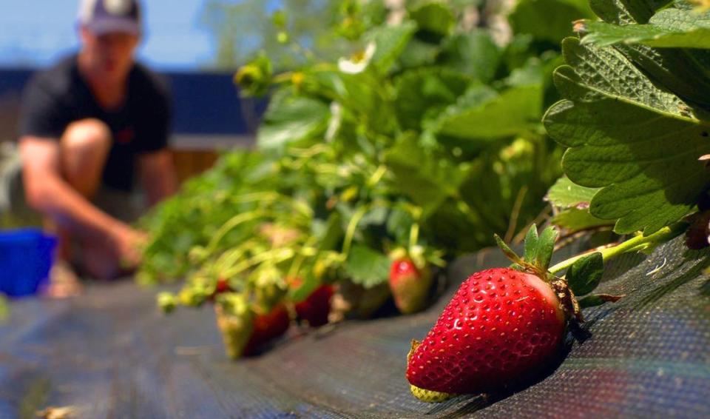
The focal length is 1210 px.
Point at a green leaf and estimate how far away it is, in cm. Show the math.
Location: (494, 115)
Edge pixels: (435, 129), (541, 103)
Size in the image = sqrt((541 - 435)^2 + (129 - 103)^2) = 109 px
True size ≈ 6.0 cm
Depth = focal length * true size / size in the image = 1210 * 6.0 / 109 = 66.6 cm
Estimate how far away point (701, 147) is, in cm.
51.8
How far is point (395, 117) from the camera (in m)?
0.727
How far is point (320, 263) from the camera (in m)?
0.716
